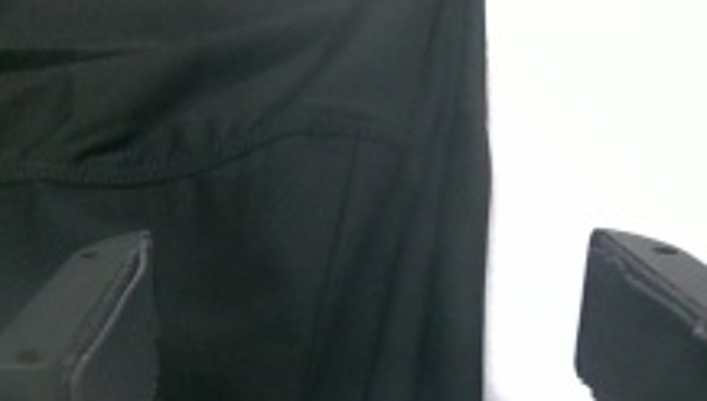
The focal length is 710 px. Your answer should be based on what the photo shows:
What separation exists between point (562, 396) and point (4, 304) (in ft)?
0.400

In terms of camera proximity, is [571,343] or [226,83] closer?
[571,343]

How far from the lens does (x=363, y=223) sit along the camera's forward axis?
0.152 meters

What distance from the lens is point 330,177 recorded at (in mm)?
162

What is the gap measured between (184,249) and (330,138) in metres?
0.043

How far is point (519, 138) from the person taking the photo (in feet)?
0.568

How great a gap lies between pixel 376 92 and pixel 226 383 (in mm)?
80

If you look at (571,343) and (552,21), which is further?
(552,21)

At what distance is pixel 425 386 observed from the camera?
0.124 metres

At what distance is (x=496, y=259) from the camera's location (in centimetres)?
15.3

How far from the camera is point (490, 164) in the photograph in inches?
6.45

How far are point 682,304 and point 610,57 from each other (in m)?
0.119

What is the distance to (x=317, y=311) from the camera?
139mm

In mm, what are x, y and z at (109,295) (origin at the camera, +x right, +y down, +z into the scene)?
(-27, 10, 77)

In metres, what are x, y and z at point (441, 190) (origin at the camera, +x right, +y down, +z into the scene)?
(0.019, -0.002, 0.157)

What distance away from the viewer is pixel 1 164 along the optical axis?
0.175 m
